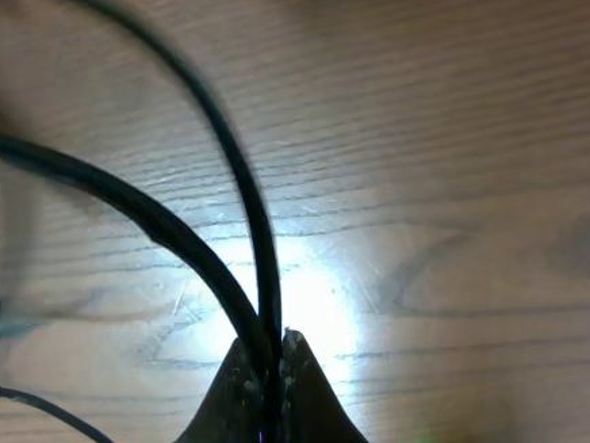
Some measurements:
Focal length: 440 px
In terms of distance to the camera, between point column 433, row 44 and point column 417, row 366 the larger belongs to point column 417, row 366.
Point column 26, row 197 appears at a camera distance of 21 cm.
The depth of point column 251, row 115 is 20 cm.
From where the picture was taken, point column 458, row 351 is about 25 cm away.
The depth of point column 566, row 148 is 21 cm.
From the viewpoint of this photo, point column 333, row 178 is 21 cm away.
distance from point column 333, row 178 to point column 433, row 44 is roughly 7 cm
